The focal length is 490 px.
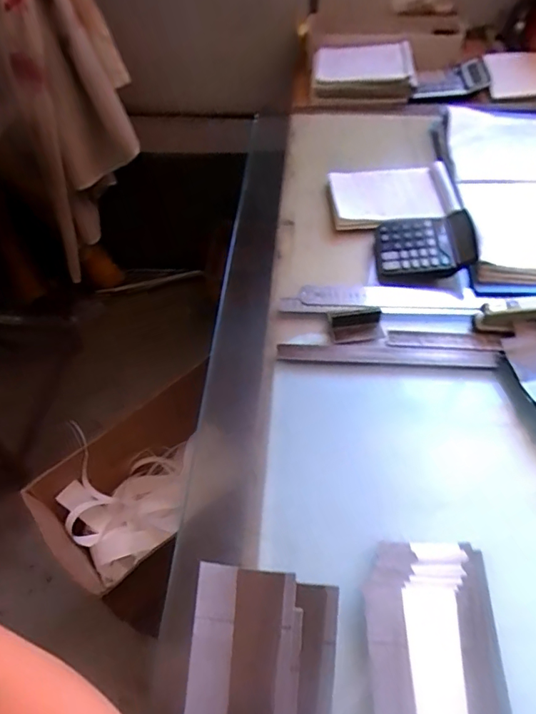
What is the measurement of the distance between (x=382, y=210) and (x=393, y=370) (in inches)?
14.25

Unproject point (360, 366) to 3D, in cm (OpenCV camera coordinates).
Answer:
(12.4, 1.4, 65.4)

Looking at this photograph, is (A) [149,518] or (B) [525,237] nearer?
(B) [525,237]

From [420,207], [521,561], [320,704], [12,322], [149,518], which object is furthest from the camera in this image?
[12,322]

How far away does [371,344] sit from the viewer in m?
0.676

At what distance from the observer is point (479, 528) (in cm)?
52.1

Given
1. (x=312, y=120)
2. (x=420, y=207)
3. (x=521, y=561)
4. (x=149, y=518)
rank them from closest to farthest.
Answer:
(x=521, y=561)
(x=420, y=207)
(x=149, y=518)
(x=312, y=120)

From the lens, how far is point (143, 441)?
1.038 m

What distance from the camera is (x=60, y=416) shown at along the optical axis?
137.0 centimetres

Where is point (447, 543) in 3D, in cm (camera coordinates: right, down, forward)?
(18.8, 19.5, 49.8)

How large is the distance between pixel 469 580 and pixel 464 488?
116 millimetres

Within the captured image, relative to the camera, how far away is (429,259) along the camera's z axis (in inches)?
29.76

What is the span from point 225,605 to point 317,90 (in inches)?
45.71

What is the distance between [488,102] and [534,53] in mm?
294

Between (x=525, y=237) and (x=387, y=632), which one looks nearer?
(x=387, y=632)

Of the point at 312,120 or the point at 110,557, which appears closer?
the point at 110,557

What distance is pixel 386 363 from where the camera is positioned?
2.158ft

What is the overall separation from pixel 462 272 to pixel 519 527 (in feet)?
1.266

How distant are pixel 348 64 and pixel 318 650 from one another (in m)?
1.304

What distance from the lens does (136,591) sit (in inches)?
30.75

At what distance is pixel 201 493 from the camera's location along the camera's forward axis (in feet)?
3.464

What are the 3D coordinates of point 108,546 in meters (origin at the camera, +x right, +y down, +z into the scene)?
(-0.312, 0.369, 0.947)

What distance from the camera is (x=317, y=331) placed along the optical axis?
2.263ft
